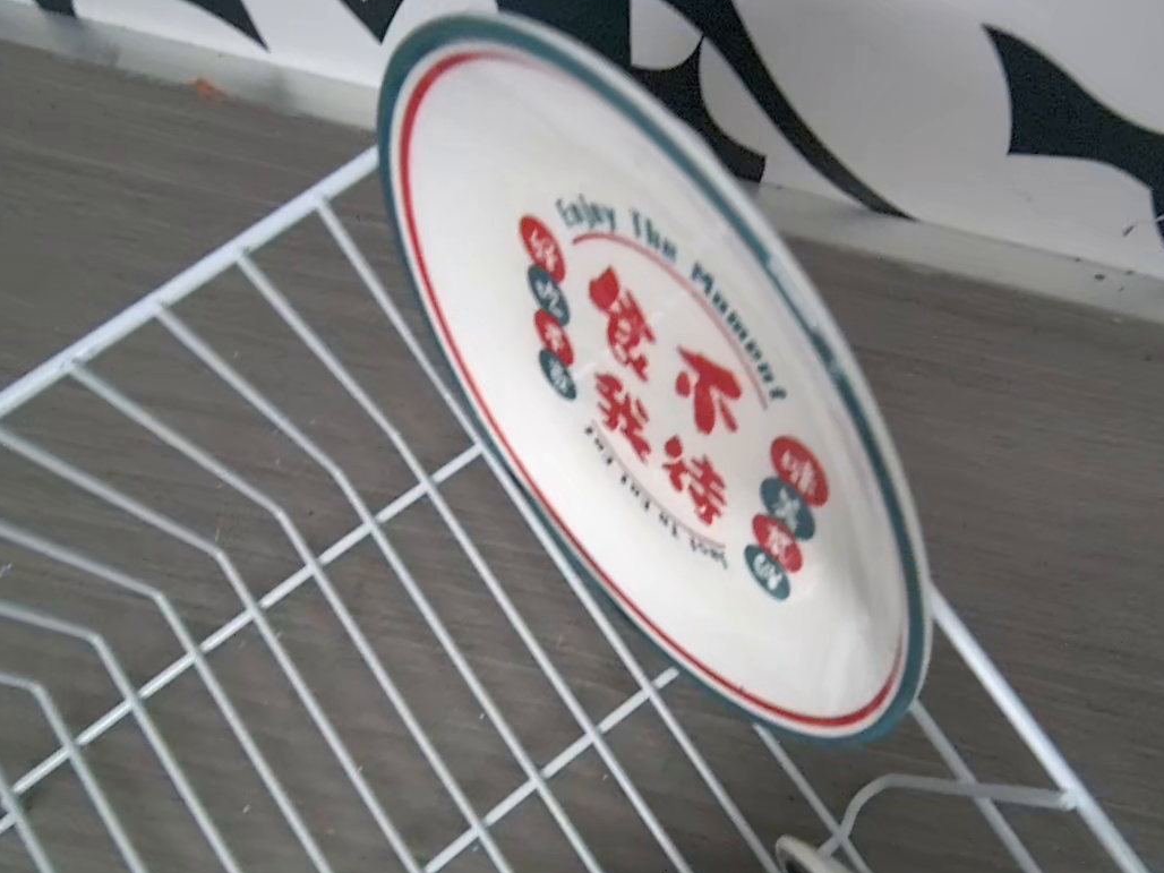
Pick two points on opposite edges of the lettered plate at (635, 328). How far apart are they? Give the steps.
Physical size ≈ 17.5 cm
Opposite edges: (414, 31), (902, 713)
Size in the image = √((902 - 414)² + (713 - 31)²) = 839 px
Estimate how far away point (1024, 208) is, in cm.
33.8
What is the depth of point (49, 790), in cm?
29.4
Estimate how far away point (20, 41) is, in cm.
35.7
